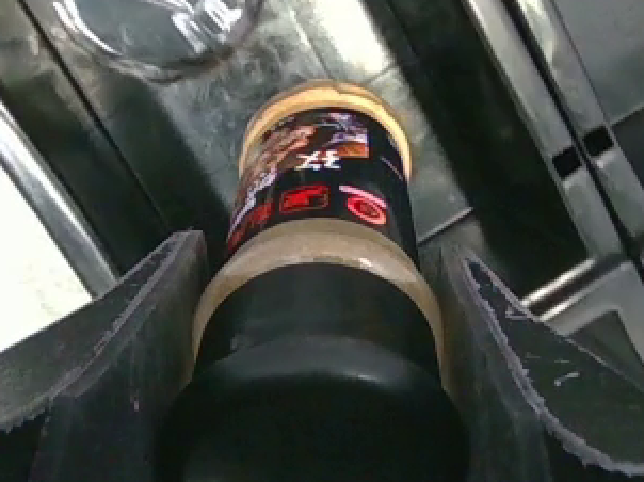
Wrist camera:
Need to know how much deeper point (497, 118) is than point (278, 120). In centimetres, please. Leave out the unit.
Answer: 3.4
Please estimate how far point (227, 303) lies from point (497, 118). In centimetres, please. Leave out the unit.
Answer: 11.8
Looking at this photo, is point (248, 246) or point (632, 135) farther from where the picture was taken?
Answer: point (632, 135)
